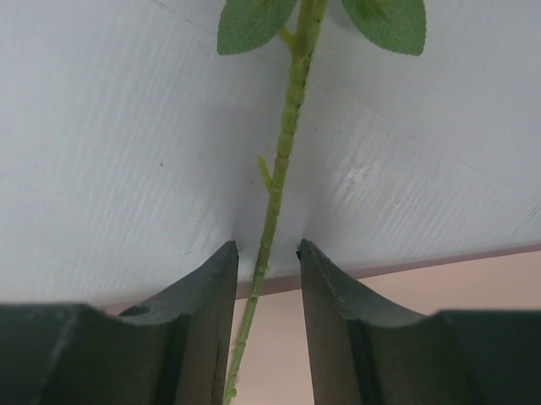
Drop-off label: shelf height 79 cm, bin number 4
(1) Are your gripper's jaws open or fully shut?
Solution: They are open, with a gap between the two tips.
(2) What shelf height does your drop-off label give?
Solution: The label gives a shelf height of 79 cm.
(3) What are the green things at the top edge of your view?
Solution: They are leaves attached to the plant.
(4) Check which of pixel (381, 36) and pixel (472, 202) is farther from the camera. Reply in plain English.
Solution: Checking pixel (381, 36) against pixel (472, 202), the farther from the camera turns out to be pixel (472, 202).
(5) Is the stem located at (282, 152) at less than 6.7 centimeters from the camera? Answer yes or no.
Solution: no
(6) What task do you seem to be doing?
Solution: I seem to be lining up my gripper to grasp a plant stem, which looks artificial.
